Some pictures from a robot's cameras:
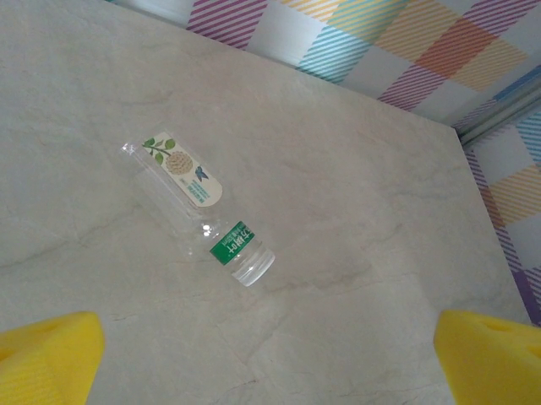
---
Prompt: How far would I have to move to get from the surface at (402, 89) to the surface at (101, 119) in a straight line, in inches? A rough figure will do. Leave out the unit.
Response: 19

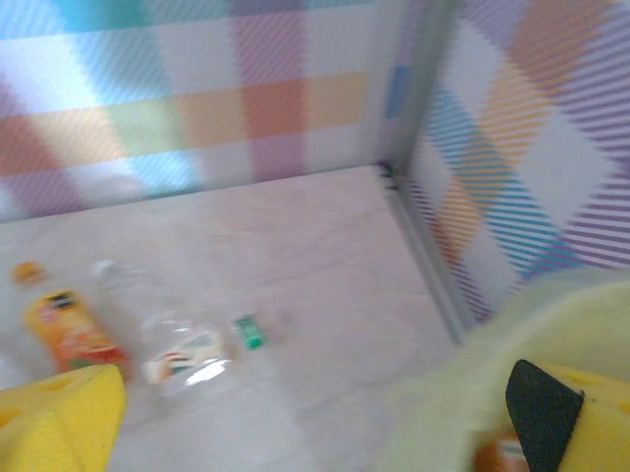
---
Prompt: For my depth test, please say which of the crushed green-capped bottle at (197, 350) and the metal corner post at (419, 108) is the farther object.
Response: metal corner post

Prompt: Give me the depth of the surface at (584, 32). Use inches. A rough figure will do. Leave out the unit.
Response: 12

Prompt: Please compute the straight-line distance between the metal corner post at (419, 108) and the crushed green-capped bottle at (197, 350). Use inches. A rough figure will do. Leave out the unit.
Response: 18

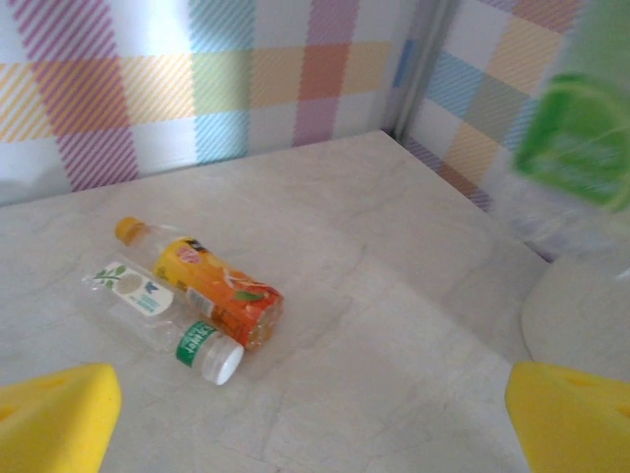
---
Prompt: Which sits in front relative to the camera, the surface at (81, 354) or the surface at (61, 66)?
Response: surface at (81, 354)

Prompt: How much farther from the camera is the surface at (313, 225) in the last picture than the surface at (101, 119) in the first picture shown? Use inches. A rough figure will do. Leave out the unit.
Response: 8

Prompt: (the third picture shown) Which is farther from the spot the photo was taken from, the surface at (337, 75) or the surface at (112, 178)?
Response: surface at (337, 75)

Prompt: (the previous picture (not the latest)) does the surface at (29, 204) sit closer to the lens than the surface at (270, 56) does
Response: no

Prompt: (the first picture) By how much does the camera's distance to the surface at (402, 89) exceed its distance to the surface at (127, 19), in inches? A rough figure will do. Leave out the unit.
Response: 7

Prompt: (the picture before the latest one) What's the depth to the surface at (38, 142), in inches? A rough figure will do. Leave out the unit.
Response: 20

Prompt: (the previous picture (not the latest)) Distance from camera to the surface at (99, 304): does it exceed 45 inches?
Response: no

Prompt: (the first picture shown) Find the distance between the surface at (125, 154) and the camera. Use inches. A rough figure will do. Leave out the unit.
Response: 13

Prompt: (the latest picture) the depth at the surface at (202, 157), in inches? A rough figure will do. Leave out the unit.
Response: 24

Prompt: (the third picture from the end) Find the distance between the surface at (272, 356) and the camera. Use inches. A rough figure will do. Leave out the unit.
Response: 12

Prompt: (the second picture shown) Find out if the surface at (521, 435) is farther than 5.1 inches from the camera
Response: no

